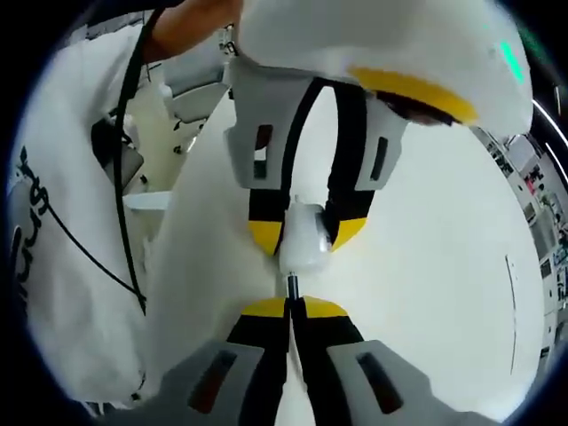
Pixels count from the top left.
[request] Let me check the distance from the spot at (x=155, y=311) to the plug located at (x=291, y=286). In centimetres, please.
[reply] 11.8
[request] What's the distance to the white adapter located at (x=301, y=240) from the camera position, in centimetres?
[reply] 12.5
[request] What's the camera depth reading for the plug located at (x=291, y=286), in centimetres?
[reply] 12.6
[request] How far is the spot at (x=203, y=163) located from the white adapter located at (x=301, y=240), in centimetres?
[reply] 15.2
